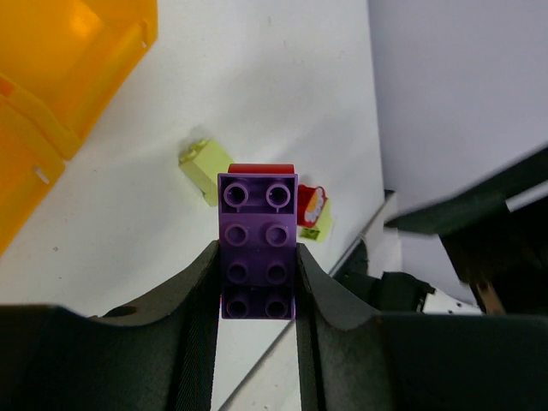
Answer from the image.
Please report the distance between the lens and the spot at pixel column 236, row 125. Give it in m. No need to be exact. 0.37 meters
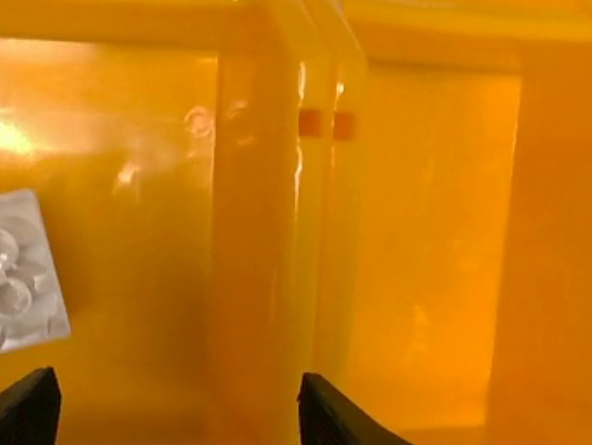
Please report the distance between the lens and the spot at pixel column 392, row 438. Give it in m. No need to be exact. 0.10 meters
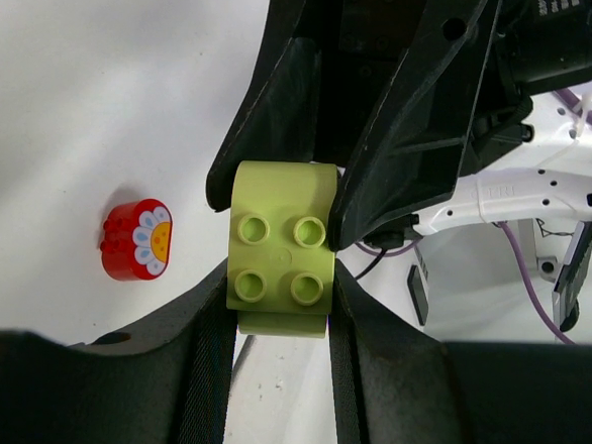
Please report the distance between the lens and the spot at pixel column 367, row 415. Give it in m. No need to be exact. 0.06 meters
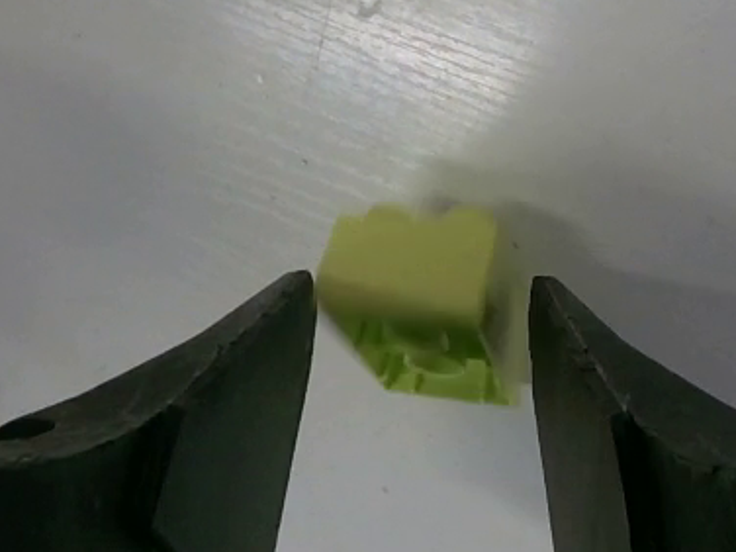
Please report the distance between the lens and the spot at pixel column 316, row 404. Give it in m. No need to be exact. 0.21 meters
